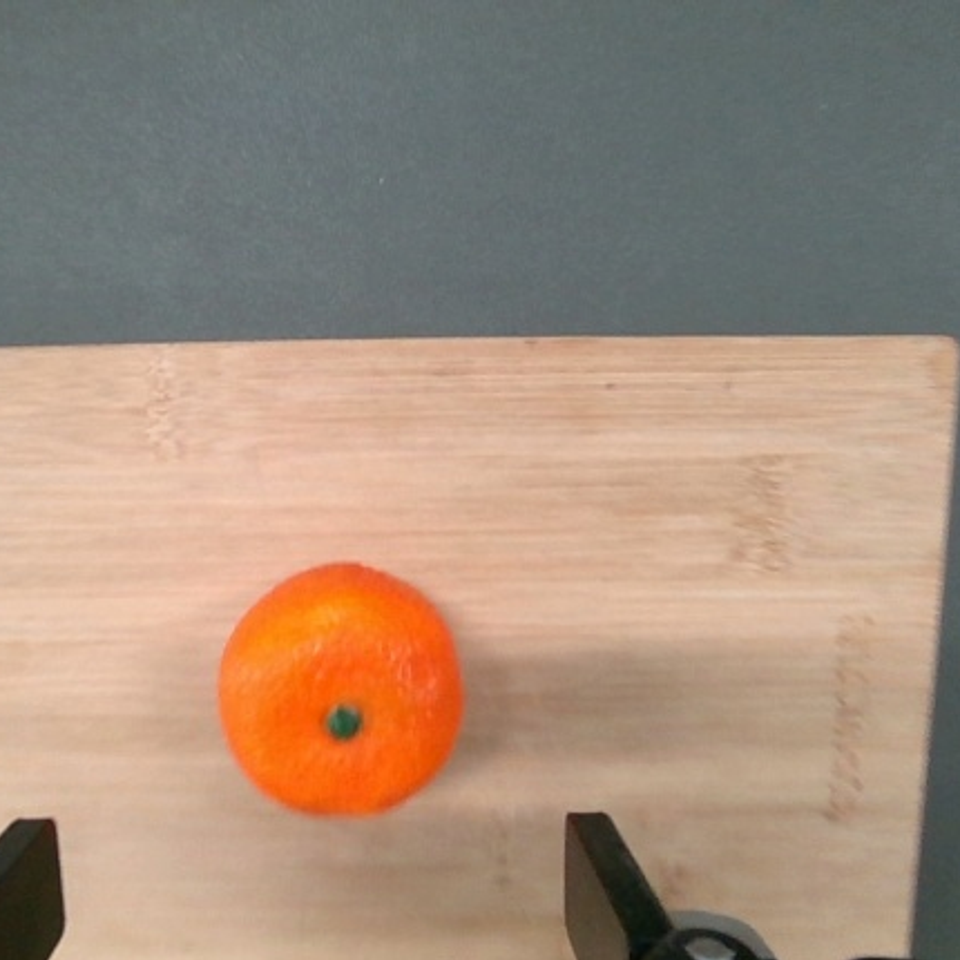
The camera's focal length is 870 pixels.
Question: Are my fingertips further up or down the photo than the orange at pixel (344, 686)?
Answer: Down.

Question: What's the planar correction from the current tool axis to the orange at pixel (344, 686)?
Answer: Right: 0.1 in and up: 0.9 in.

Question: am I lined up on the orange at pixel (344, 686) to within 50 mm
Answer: Yes.

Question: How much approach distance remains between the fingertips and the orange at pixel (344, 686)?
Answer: 2.2 in.

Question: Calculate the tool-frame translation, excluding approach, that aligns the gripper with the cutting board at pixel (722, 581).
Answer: Right: 4.7 in and up: 1.7 in.

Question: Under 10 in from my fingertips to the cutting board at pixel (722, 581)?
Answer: Yes.

